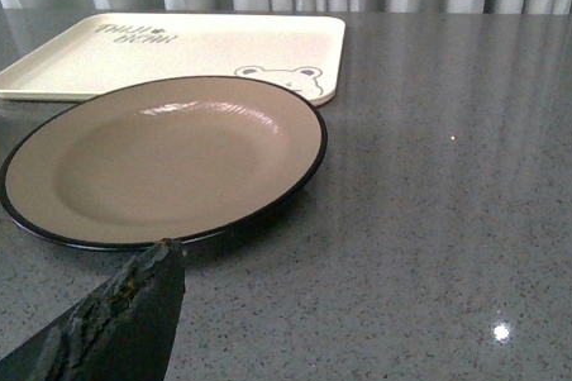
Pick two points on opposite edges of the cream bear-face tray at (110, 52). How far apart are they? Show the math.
Real size: about 37.8 cm
Edge pixels: (26, 55), (340, 60)
Size in the image = sqrt((340 - 26)^2 + (60 - 55)^2) = 314 px
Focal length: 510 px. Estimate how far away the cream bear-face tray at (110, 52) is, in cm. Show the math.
Depth = focal length * real size / size in the image = 510 * 37.8 / 314 = 61.4 cm
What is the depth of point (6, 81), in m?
0.548
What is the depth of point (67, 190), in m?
0.342
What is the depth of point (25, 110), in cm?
51.3
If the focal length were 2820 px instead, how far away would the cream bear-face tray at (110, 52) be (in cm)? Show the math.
Depth = focal length * real size / size in the image = 2820 * 37.8 / 314 = 339.5 cm
